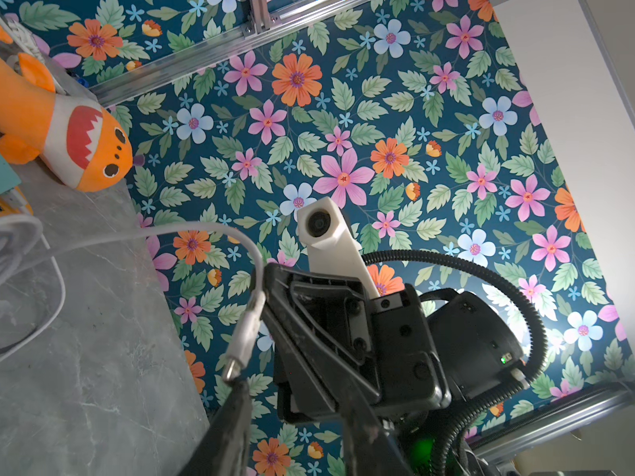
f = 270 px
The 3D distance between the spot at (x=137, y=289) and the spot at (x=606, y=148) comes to 113.0 cm.
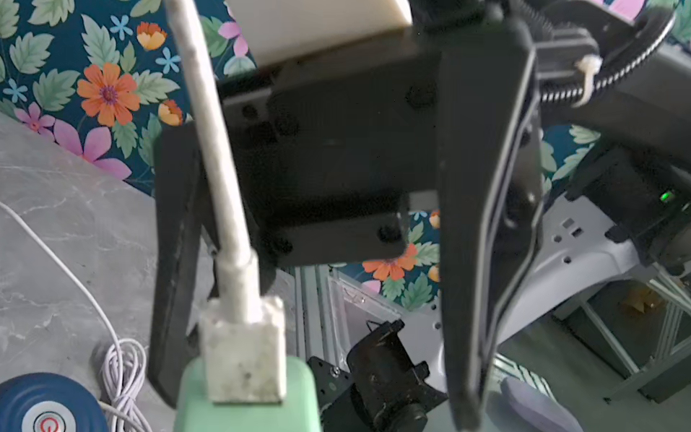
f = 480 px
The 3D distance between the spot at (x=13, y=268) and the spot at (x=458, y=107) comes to 47.8 cm.
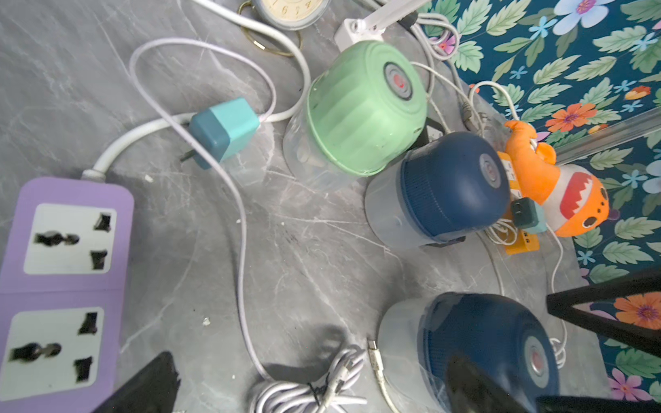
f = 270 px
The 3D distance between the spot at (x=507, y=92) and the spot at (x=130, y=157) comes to 69.5 cm.
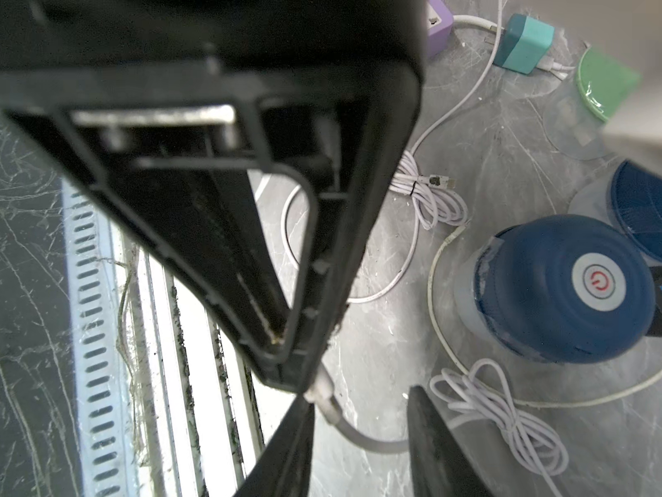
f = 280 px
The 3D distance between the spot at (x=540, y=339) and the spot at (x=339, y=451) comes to 17.8 cm.
